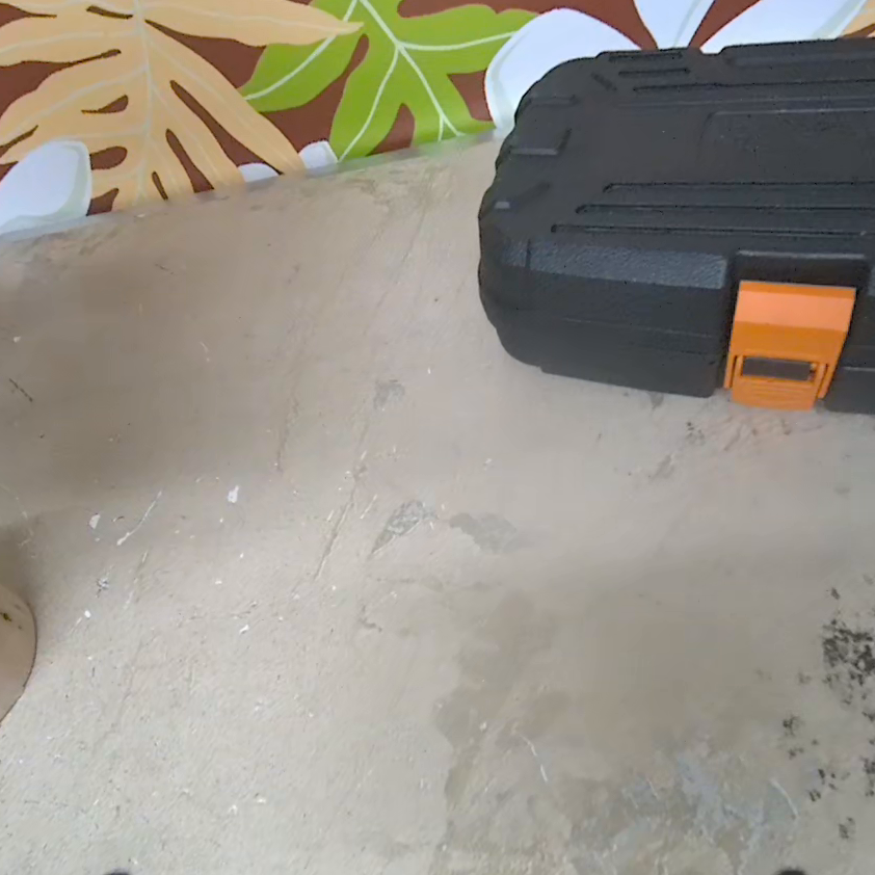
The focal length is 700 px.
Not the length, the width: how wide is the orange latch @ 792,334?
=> Approximately 3.6 cm
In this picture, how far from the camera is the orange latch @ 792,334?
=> Approximately 24.6 cm
